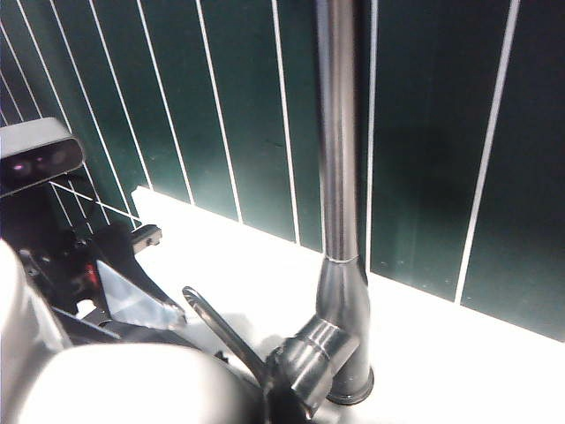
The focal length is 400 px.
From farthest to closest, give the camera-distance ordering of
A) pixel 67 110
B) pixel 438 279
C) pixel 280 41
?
pixel 67 110 → pixel 438 279 → pixel 280 41

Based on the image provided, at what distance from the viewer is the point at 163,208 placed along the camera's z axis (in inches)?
19.90

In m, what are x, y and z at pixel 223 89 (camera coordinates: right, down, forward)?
(-0.058, -0.110, 0.365)

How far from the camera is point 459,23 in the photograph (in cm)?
23.2

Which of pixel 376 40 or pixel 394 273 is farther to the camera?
pixel 394 273

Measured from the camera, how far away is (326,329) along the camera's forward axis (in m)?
0.285

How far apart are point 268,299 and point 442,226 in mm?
199

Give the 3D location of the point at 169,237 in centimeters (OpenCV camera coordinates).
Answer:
(-14.9, 3.3, 50.5)

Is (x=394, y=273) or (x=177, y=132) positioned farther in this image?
(x=177, y=132)

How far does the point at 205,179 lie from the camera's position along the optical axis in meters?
0.457

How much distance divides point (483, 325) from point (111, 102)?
46.8 centimetres

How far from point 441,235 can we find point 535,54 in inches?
5.60

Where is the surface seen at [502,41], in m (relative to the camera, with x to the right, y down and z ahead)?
(0.119, -0.094, 0.224)

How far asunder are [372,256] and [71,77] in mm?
444

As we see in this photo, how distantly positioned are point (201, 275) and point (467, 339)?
0.286m

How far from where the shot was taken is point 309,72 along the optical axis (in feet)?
0.979

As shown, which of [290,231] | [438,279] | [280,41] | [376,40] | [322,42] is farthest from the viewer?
[290,231]

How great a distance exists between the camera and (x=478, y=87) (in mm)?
243

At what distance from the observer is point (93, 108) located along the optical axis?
53.1 centimetres

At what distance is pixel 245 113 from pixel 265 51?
6.4 centimetres

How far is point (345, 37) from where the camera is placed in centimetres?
18.7

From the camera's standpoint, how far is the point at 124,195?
606 millimetres
